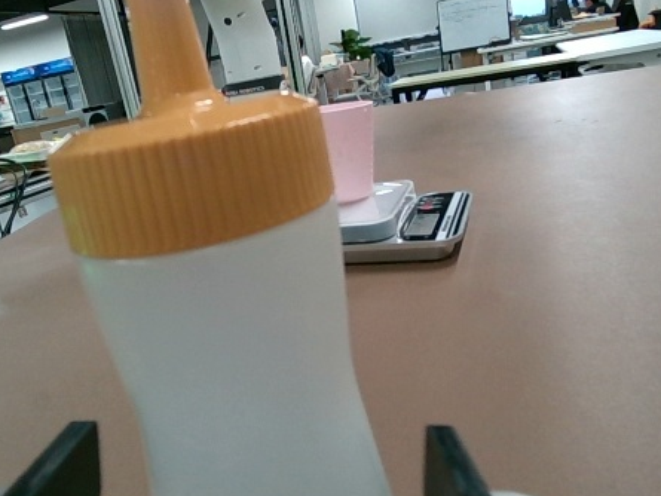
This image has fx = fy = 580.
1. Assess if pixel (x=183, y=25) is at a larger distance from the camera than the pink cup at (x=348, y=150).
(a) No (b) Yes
a
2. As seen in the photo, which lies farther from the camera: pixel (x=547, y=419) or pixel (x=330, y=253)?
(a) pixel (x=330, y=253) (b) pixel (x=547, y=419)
b
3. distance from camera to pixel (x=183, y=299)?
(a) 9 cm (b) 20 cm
a
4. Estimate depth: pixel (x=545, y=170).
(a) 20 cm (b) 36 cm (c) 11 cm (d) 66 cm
d
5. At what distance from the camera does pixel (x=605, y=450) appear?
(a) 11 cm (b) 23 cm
b
